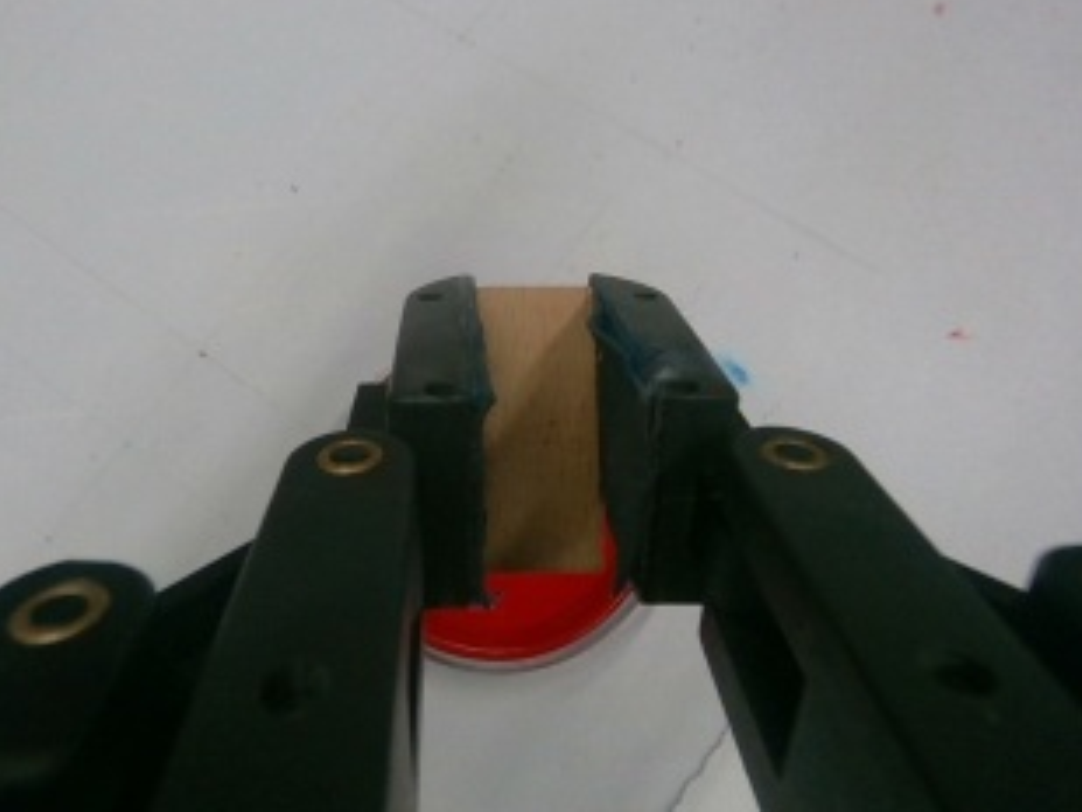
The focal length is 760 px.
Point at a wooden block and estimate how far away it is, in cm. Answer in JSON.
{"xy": [544, 505], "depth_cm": 10.3}
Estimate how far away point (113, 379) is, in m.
0.203
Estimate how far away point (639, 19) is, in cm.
22.6
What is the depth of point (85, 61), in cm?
23.1
